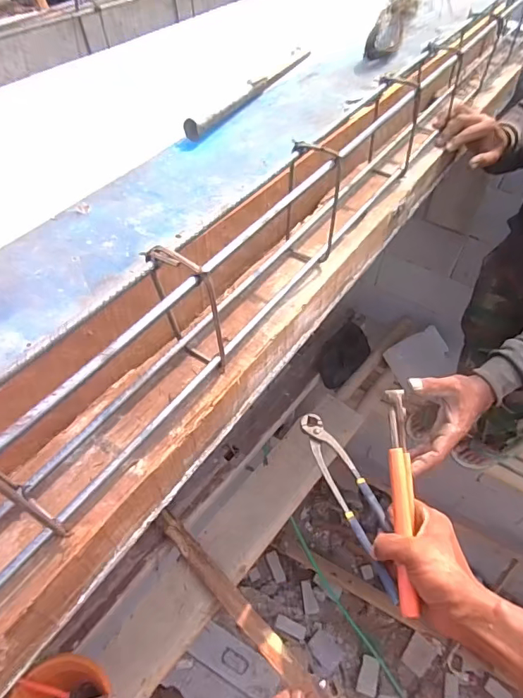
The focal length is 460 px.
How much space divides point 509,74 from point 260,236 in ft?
2.88

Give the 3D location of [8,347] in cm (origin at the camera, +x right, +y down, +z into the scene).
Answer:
(-22.6, -0.1, 40.8)

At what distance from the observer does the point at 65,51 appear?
0.88 meters

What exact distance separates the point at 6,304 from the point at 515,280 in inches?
47.24

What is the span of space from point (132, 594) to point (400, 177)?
1336 millimetres

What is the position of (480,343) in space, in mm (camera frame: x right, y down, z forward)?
(689, -17, 1438)

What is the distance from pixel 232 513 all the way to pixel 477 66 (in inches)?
55.47

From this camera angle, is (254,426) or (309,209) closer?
(309,209)

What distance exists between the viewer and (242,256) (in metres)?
0.63

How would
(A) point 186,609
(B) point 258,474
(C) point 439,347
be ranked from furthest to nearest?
(C) point 439,347 > (B) point 258,474 > (A) point 186,609

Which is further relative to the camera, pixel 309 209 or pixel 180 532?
pixel 180 532

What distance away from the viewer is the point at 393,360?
6.107 ft

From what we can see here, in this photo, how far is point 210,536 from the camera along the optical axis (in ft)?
4.77

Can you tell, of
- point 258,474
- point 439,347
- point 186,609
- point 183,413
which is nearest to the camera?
point 183,413

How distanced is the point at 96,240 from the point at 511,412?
1.36 metres

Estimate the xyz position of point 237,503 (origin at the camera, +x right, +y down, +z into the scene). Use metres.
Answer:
(-0.081, 0.516, 1.530)

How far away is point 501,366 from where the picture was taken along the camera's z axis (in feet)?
2.24

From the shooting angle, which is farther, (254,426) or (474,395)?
(254,426)

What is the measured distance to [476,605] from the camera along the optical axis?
40.4cm

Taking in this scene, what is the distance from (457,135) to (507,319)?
2.146ft

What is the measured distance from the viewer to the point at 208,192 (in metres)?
0.57

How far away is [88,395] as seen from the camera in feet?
1.64

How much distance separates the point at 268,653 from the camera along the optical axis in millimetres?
1216
